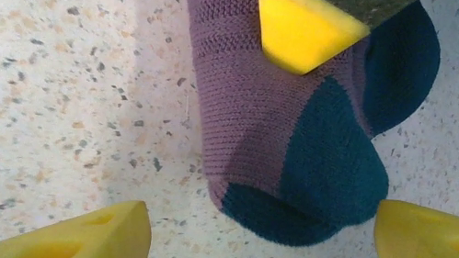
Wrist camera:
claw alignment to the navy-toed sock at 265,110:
Right 1 mm and up 16 mm
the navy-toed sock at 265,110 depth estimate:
112 mm
